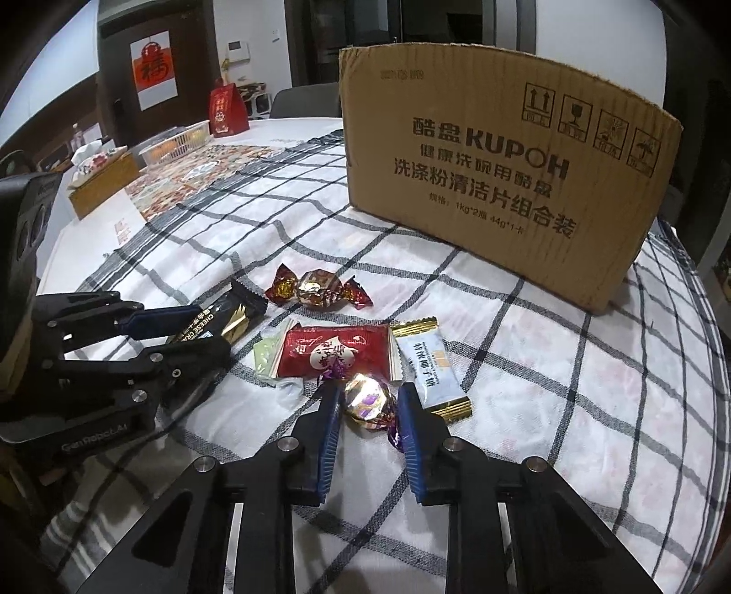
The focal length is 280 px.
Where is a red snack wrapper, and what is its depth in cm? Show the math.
Position in the image: (320, 289)
Edges: (273, 283), (367, 295)
Span in pixels = √((367 − 273)² + (295 − 283)²) = 95 px
Actual span ≈ 5.9 cm
Distance from the camera = focal length × actual span ÷ span in pixels = 280 × 5.9 ÷ 95 = 17.4 cm
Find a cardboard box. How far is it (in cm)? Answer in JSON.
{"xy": [526, 161], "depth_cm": 12.6}
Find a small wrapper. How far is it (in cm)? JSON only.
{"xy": [420, 341], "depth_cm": 14.3}
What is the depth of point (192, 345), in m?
0.125
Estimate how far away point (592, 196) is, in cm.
11.0
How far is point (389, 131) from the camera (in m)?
0.169
